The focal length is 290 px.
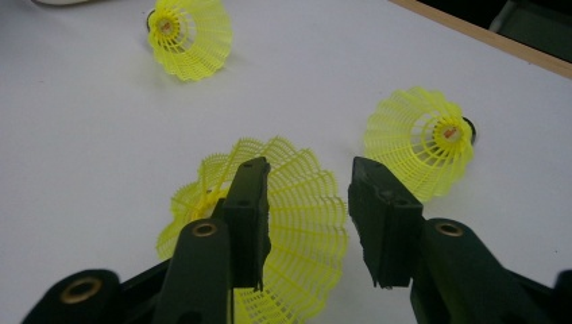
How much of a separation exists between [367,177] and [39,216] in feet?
0.544

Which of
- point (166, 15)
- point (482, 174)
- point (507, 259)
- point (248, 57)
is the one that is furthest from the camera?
point (248, 57)

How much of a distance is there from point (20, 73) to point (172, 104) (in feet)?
0.383

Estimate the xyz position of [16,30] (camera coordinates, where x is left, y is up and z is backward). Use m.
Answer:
(0.230, 0.112, -0.250)

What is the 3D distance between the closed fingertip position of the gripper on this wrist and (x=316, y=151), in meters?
0.088

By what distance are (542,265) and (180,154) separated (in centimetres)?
22.1

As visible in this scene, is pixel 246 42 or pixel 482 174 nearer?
pixel 482 174

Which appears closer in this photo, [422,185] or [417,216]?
[417,216]

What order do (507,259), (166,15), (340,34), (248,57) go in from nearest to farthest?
(507,259) → (166,15) → (248,57) → (340,34)

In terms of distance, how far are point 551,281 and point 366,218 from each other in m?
0.147

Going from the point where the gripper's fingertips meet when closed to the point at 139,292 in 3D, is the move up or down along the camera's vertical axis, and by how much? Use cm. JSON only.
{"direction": "down", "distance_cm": 2.1}

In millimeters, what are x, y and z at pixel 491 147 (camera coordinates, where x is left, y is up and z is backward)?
(-156, 11, -220)

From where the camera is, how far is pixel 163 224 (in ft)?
0.509

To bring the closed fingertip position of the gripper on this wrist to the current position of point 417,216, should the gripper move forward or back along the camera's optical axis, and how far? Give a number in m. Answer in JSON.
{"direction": "back", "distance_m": 0.042}

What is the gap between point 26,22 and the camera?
259 mm

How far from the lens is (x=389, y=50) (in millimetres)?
296

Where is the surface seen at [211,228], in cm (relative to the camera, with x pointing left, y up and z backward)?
(1.8, -1.6, -7.0)

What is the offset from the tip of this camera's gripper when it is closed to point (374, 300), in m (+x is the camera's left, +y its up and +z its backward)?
(-0.035, -0.061, -0.030)

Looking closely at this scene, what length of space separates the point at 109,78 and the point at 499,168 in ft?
0.971

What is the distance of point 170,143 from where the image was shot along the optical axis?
19.0cm

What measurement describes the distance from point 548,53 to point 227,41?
5.332 feet

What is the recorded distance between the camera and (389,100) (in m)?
0.177

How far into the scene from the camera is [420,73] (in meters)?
0.275

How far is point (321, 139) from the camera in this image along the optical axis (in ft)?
0.678

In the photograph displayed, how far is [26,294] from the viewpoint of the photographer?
0.128 metres

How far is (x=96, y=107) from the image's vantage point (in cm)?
20.4

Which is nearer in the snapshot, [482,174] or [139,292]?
[139,292]
